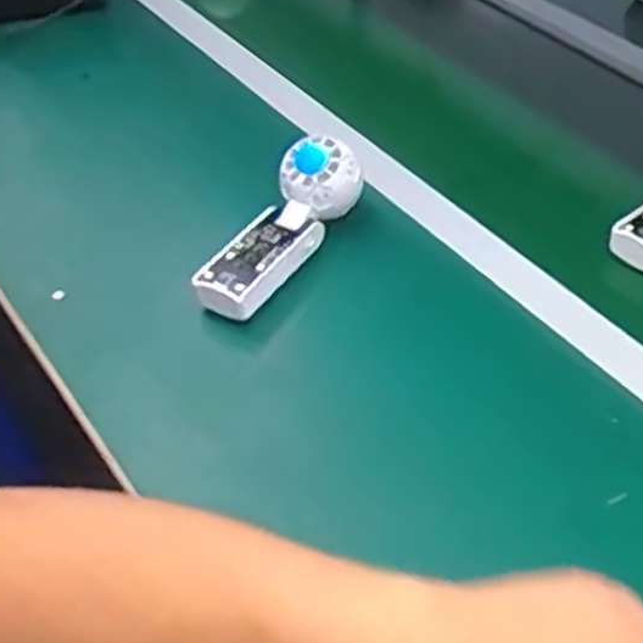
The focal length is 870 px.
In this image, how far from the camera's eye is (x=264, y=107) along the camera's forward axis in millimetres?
1133

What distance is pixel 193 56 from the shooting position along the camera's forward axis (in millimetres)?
1064

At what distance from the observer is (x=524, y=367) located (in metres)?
0.580

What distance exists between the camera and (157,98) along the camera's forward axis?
1.075 meters

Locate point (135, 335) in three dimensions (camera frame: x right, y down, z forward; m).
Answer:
(-0.135, 0.011, 0.672)

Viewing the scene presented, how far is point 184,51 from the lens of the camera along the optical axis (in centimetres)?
105.6

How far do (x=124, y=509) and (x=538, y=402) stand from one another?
1.005 ft

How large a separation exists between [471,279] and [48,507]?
348 millimetres

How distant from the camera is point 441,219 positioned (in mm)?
726

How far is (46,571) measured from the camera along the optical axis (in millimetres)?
350

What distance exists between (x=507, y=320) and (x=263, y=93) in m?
0.631

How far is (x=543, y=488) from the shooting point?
57.3 cm

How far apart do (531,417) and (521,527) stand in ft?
0.250

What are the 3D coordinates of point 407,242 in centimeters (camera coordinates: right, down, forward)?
(6.7, -5.9, 65.9)

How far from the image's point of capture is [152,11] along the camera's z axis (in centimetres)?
101.0

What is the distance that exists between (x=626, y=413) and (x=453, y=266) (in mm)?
164

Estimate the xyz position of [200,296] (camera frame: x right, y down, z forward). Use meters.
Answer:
(-0.085, -0.017, 0.646)
